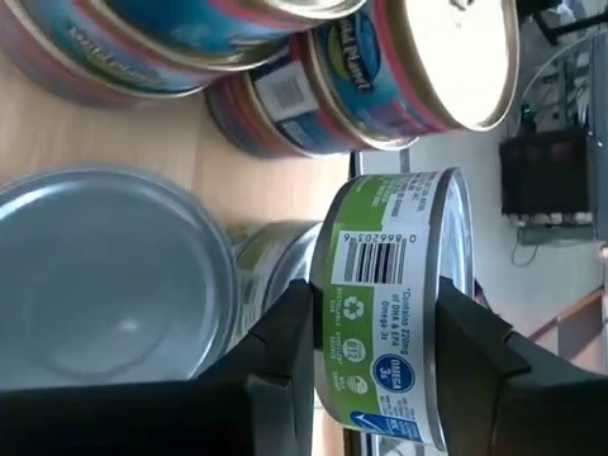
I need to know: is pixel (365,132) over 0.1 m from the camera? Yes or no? yes
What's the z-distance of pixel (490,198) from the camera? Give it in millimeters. around 2329 mm
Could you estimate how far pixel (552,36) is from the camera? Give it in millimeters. around 2525 mm
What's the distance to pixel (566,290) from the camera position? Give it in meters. around 3.161 m
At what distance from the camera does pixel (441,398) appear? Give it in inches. around 3.3 in
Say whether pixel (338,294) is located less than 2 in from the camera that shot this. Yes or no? no
